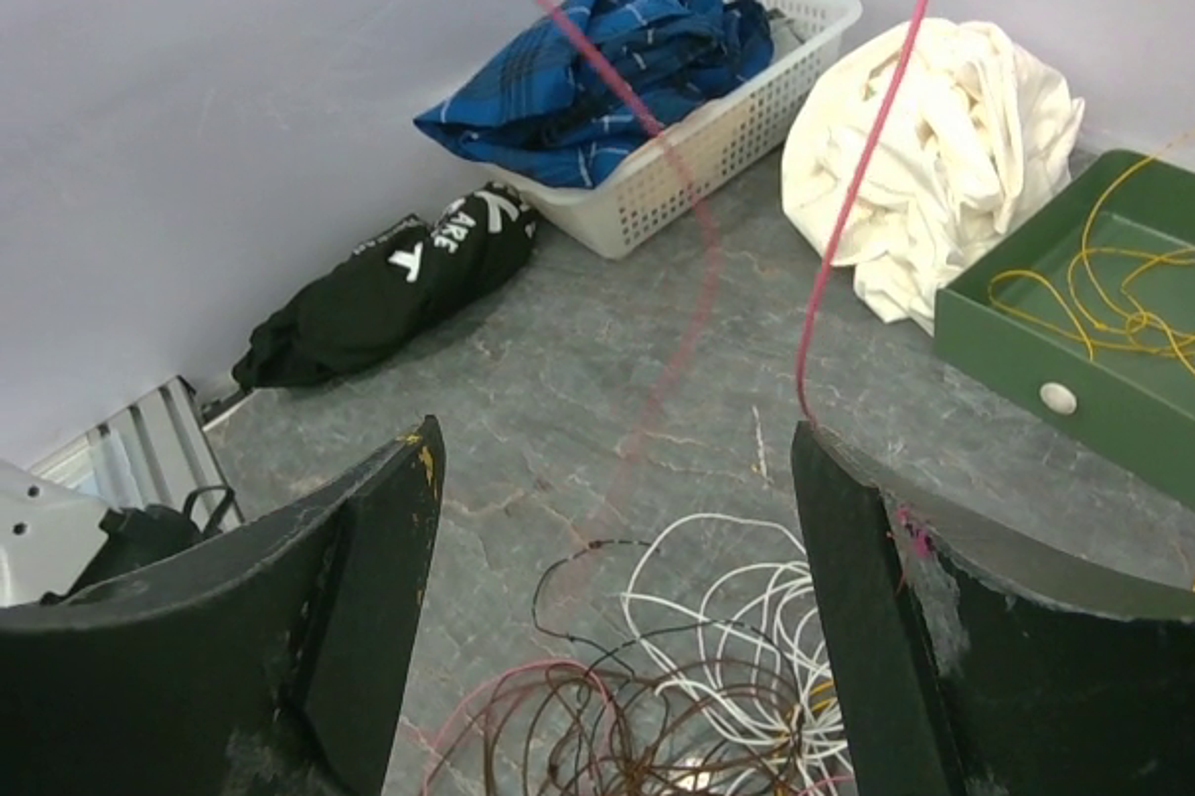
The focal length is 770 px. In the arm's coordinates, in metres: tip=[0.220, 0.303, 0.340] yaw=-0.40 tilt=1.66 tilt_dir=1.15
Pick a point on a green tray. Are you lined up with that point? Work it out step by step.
Green tray: at (1182, 435)
Spot straight below the gripper: below the picture
Offset right in the picture ~ 0.241 m
Offset up in the picture ~ 0.156 m
Picture right, in the arm's axes = (cos(yaw), sin(yaw)) = (cos(-0.40), sin(-0.40)) = (0.921, -0.389)
Picture up, in the arm's axes = (-sin(yaw), cos(yaw)) = (0.389, 0.921)
Move = offset right * picture right + offset up * picture up = 0.241 * (0.921, -0.389) + 0.156 * (0.389, 0.921) = (0.283, 0.050) m
Goal = tip + move = (0.220, 0.303) + (0.283, 0.050) = (0.503, 0.353) m
Distance to move = sqrt(0.283**2 + 0.050**2) = 0.287 m
Lined up (within 0.02 m)? 0.287 >= 0.02, so no
